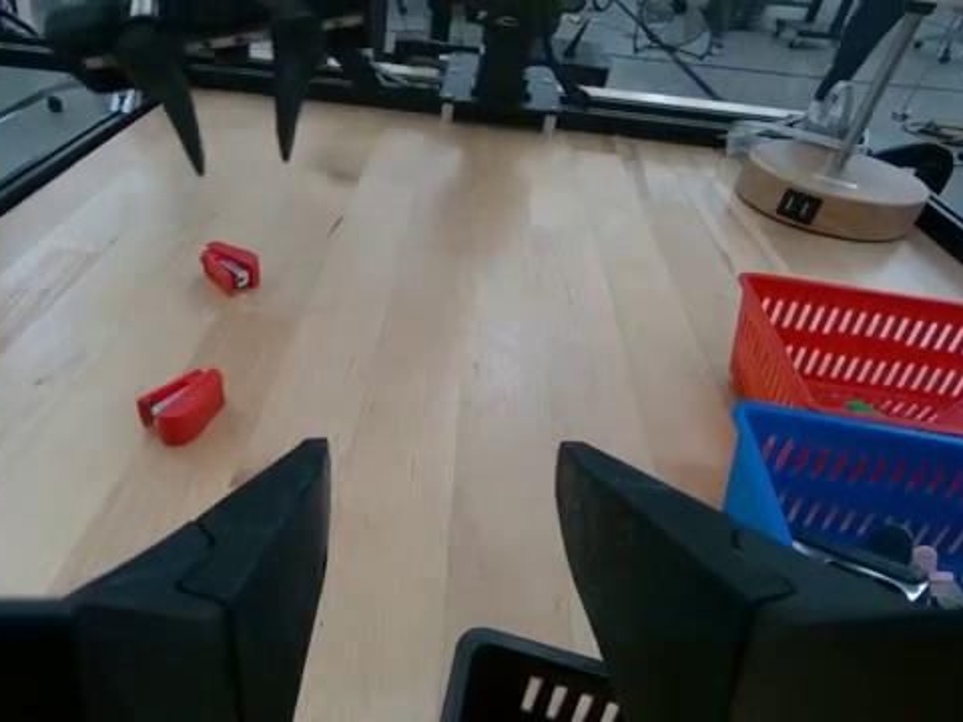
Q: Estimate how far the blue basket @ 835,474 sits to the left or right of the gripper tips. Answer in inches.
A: 6.6 in to the right
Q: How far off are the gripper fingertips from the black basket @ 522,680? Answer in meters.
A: 0.094 m
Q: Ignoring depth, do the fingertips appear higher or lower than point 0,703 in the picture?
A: higher
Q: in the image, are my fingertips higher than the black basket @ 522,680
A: yes
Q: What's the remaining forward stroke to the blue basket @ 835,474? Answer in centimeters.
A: 12.9 cm
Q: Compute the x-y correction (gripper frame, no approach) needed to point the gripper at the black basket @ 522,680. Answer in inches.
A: 1.0 in to the right, 3.3 in down
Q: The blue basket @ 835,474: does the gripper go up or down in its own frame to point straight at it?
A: down
